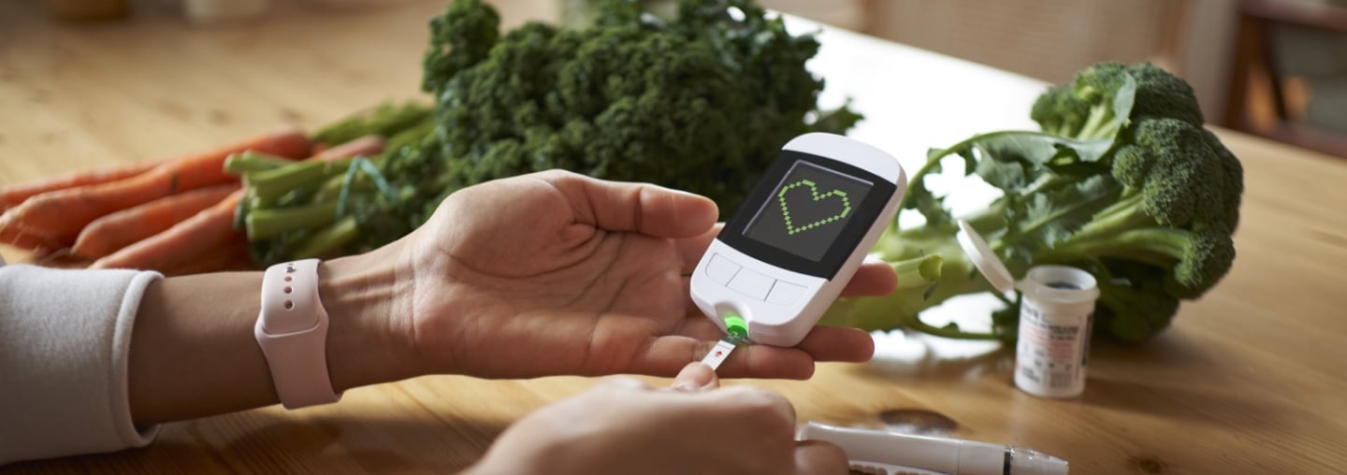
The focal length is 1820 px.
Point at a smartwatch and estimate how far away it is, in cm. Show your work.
Pixel: (296, 334)
Edge pixels: (286, 263), (303, 407)
Apparent span = sqrt((303 - 286)^2 + (407 - 263)^2) = 145 px
Actual span ≈ 5.5 cm
Distance = focal length * actual span / apparent span = 1820 * 5.5 / 145 = 69.0 cm
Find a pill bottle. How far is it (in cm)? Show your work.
Pixel: (1044, 319)
Edge pixels: (961, 221), (1080, 392)
Apparent span = sqrt((1080 - 961)^2 + (392 - 221)^2) = 208 px
Actual span ≈ 8.3 cm
Distance = focal length * actual span / apparent span = 1820 * 8.3 / 208 = 72.6 cm
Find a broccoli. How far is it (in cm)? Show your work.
Pixel: (1079, 208)
Edge pixels: (825, 316), (1233, 155)
Apparent span = sqrt((1233 - 825)^2 + (316 - 155)^2) = 439 px
Actual span ≈ 18.3 cm
Distance = focal length * actual span / apparent span = 1820 * 18.3 / 439 = 75.9 cm
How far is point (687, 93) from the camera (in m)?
0.838
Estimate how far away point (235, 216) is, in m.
0.885
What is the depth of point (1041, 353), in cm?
72.8
